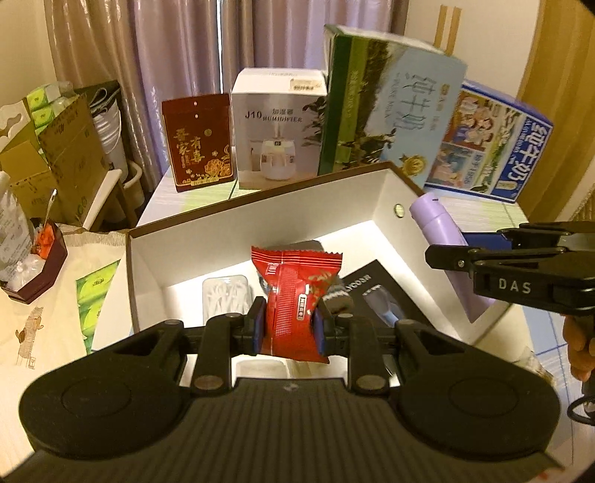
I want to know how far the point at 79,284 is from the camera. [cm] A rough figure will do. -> 51 centimeters
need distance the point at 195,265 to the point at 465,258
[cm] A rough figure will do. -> 29 centimeters
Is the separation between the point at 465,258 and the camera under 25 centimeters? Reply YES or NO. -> YES
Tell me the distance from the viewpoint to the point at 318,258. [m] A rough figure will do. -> 0.15 meters
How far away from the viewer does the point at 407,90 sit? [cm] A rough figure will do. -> 33 centimeters
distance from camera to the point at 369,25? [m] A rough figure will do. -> 0.96 meters
